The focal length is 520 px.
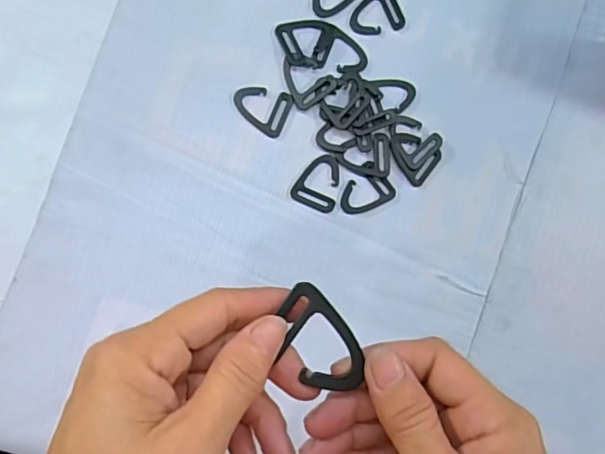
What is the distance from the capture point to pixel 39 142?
1.274ft

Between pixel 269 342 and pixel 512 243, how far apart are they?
1.006 ft

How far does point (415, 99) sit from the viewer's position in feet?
1.421

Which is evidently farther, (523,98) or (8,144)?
(523,98)

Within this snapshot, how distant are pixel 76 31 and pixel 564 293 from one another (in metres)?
0.445

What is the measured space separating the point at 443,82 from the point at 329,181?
0.419 feet

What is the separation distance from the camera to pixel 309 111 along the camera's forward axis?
41.8 centimetres

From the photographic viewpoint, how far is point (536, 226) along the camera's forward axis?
440 mm

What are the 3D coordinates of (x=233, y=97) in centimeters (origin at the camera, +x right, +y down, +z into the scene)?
(-5.4, -10.1, 41.0)

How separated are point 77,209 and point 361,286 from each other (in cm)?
22.7

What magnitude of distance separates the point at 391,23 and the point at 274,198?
0.571ft

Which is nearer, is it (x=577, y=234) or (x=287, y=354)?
(x=287, y=354)

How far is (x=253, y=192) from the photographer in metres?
0.410

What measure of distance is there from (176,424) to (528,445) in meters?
0.123

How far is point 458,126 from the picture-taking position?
436mm

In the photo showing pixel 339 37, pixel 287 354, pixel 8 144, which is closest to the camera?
pixel 287 354

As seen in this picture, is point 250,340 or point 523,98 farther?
point 523,98

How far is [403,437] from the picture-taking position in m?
0.189

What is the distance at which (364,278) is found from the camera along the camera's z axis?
0.426m

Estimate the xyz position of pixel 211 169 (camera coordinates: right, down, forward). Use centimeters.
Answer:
(-7.1, -4.5, 40.6)

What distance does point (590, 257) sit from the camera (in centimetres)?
44.9

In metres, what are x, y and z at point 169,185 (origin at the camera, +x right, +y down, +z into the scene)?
(-0.101, -0.032, 0.401)

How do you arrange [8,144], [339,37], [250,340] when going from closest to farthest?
[250,340]
[8,144]
[339,37]
